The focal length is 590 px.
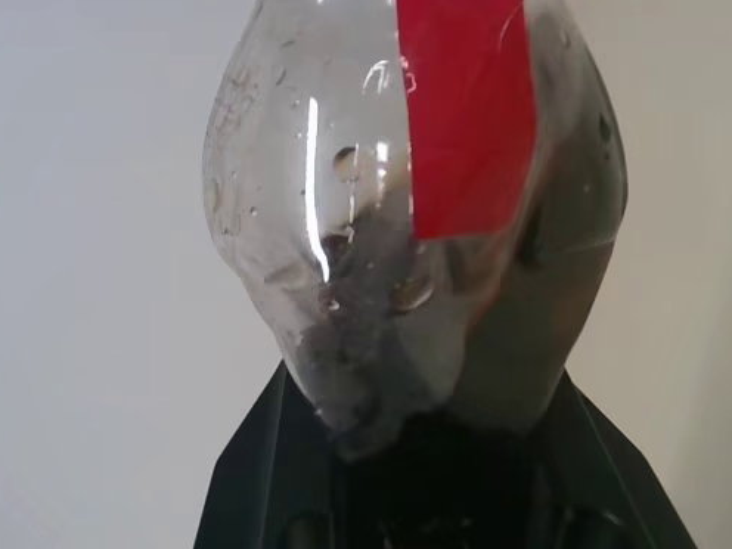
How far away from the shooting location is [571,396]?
0.233ft

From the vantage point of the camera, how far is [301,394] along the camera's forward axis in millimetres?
71

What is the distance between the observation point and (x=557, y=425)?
6.7 cm

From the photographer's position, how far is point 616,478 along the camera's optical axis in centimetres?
6.3

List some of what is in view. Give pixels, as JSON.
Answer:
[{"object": "drink", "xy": [477, 350]}]

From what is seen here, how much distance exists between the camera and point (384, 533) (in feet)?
0.22

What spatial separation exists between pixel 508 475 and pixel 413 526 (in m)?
0.01

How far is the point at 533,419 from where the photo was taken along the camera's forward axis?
0.07 m

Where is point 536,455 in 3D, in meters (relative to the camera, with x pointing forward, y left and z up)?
(0.064, -0.019, -0.020)

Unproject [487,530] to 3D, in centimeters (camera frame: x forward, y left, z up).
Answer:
(6.7, -1.4, -3.0)

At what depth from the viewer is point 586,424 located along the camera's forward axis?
0.221ft

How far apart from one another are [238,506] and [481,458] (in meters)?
0.03

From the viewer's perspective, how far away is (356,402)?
6.1 centimetres
